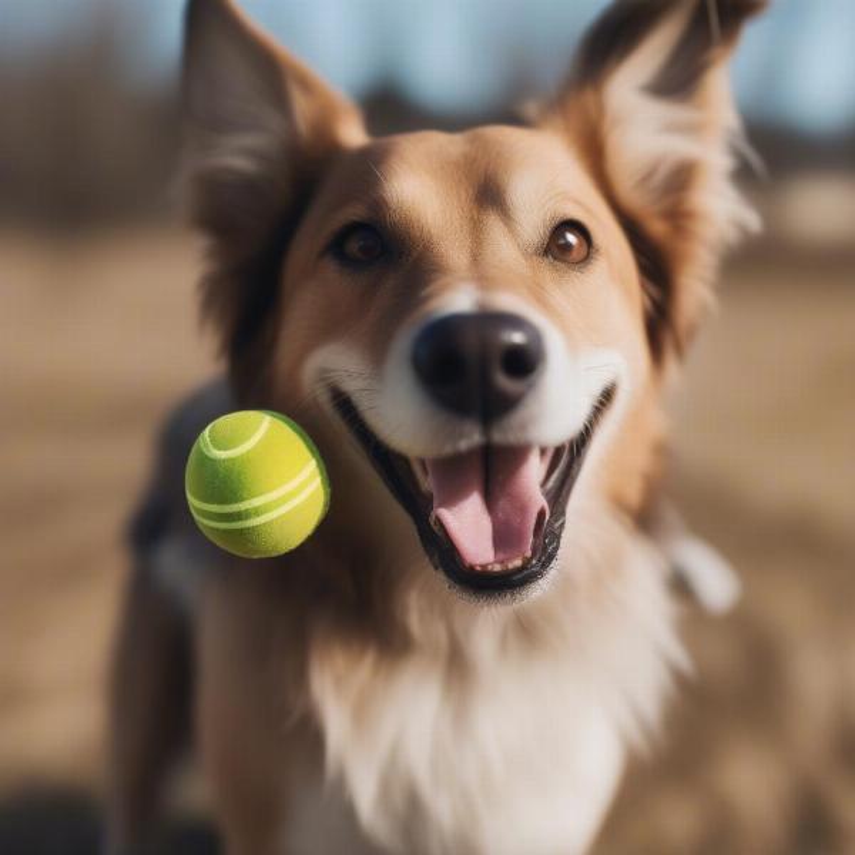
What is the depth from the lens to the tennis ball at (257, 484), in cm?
83.3
